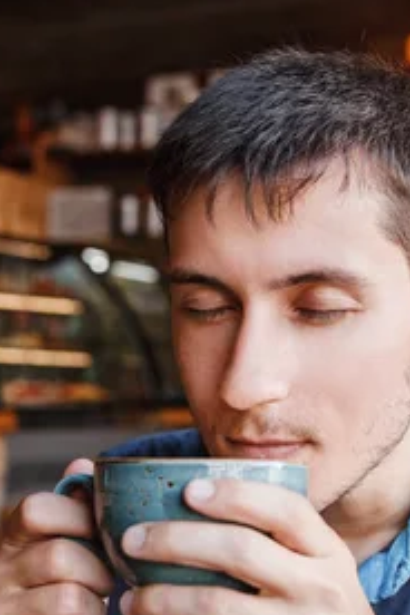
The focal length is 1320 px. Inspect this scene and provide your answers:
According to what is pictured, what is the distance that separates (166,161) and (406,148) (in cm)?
23

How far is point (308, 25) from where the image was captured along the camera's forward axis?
249 inches

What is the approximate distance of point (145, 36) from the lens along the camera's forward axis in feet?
22.2

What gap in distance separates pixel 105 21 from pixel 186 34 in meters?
0.49

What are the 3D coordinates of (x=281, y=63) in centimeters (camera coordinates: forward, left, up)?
(131, -8, 24)

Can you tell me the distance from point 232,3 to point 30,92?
1243mm

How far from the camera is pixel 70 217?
22.3 ft

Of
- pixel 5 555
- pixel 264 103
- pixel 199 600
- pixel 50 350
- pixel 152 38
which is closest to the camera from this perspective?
pixel 199 600

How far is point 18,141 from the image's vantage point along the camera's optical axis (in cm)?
690

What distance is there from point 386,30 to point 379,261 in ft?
16.8

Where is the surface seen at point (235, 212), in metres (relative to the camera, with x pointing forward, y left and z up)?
(1.17, -0.03, 0.08)

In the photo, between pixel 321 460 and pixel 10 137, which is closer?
pixel 321 460

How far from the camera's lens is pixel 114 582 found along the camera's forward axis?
39.4 inches

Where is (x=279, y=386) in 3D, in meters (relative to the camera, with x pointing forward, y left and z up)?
(1.10, -0.06, -0.07)

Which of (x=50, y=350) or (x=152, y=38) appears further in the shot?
(x=152, y=38)

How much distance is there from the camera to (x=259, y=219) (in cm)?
116

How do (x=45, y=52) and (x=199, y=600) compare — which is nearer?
(x=199, y=600)

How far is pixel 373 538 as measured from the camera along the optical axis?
4.45 feet

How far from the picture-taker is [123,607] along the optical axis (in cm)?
86

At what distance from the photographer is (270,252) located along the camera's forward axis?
44.9 inches

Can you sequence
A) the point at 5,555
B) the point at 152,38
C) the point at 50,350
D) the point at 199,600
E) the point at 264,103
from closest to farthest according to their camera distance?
the point at 199,600 < the point at 5,555 < the point at 264,103 < the point at 50,350 < the point at 152,38

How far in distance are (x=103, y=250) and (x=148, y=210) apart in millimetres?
1190

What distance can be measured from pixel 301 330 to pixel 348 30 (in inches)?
205
